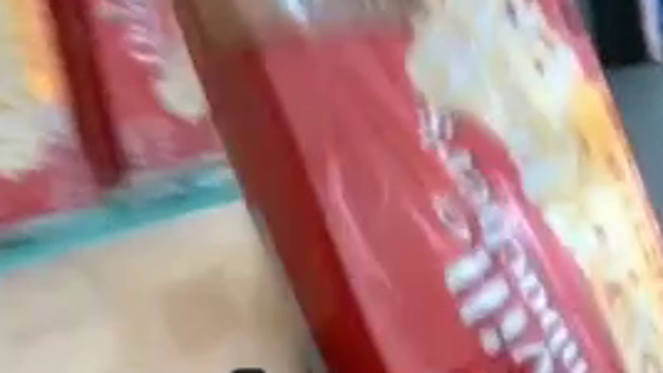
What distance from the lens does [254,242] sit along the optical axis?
0.552m

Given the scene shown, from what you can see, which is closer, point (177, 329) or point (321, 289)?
point (321, 289)

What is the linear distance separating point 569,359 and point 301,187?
5.0 centimetres

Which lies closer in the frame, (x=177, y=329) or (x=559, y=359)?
(x=559, y=359)

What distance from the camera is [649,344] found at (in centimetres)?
13.1

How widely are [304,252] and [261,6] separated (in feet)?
0.109

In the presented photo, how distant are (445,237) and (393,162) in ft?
0.042

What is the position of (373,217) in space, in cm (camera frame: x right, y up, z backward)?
(0.6, -0.4, -10.8)

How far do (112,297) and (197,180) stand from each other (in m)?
0.083

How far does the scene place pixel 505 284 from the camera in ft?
0.385

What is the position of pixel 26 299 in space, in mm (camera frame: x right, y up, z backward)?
(-146, -55, -393)

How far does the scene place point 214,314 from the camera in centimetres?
50.8

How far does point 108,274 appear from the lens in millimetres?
439

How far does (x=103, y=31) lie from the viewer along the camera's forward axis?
373mm

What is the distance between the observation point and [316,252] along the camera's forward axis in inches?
4.13

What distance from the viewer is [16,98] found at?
1.079 ft

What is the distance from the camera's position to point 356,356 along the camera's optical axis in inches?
4.06

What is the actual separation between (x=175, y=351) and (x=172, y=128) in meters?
0.144

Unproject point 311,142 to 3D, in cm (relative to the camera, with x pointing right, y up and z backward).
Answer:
(-0.2, 0.5, -10.7)
